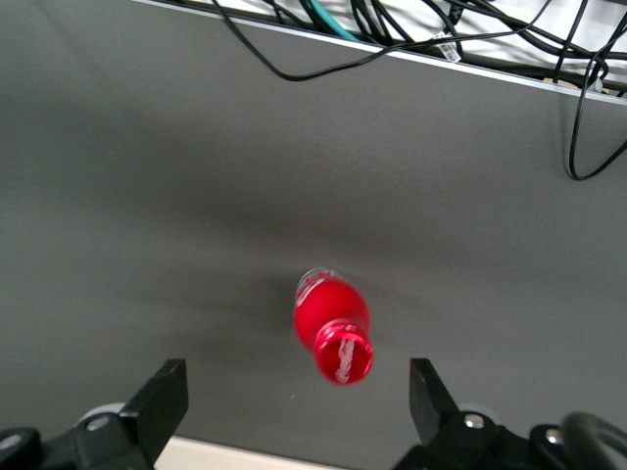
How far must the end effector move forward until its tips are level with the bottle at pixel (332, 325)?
3.9 cm forward.
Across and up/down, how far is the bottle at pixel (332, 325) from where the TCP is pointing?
Just 1.7 cm to the right and 0.2 cm up.
